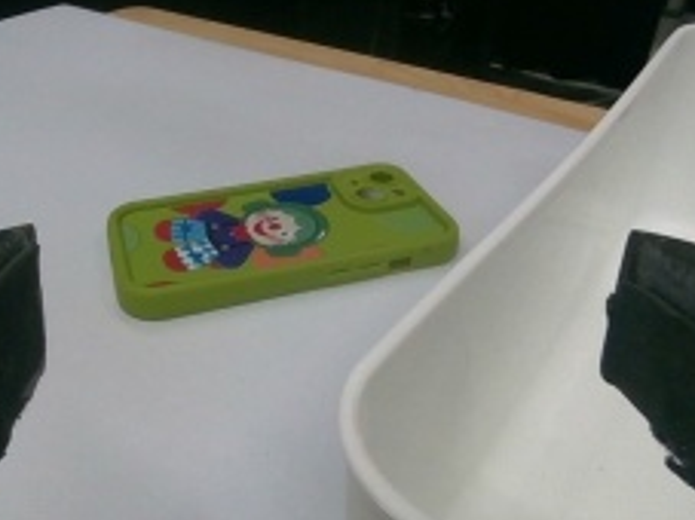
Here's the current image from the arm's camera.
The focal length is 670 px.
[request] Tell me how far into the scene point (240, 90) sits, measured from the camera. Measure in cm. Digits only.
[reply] 46
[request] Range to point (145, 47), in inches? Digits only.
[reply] 21
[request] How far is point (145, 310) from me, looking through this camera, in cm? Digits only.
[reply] 26
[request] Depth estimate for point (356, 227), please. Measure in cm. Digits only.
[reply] 30
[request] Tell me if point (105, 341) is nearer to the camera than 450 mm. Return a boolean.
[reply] true
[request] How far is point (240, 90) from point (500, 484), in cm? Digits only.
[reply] 34
